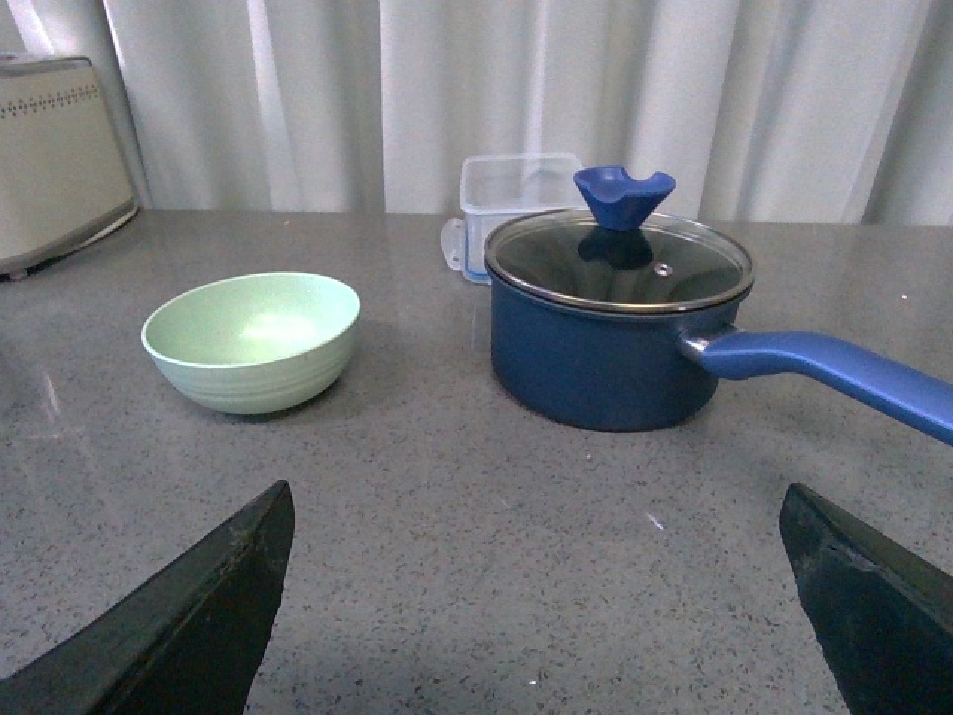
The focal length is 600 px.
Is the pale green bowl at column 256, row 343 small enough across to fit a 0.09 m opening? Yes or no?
No
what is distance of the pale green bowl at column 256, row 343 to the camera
43.0 cm
